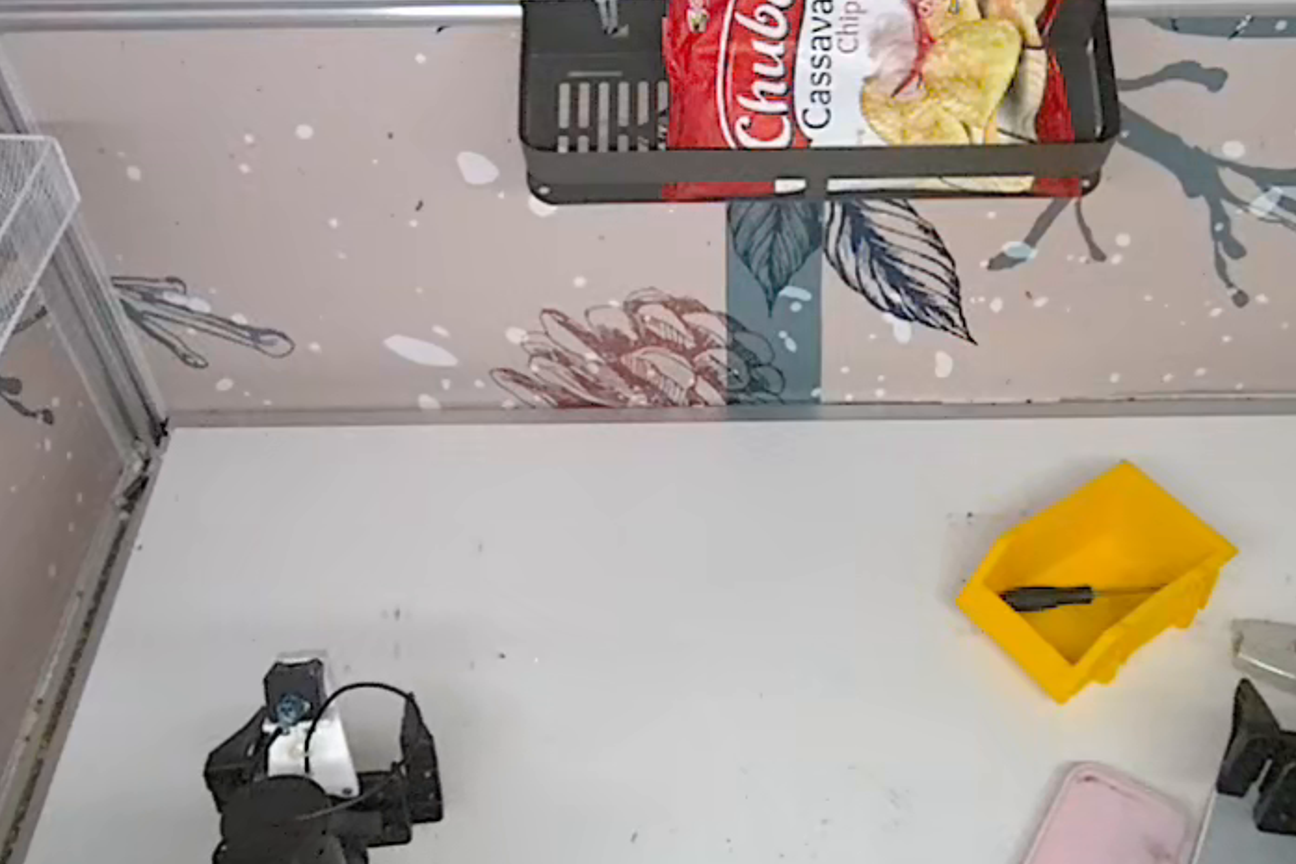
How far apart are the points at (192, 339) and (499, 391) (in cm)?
27.4
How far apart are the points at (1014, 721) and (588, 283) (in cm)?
51.8
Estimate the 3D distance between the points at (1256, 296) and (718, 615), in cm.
55.8
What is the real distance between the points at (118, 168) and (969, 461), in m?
0.77
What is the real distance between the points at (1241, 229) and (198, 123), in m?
0.85
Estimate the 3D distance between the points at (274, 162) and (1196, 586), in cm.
79.4
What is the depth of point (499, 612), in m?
1.09
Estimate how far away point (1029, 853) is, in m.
0.93
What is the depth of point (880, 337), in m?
1.23
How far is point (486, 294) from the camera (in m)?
1.18
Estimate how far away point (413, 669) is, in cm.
106.2
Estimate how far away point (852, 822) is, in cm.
97.4
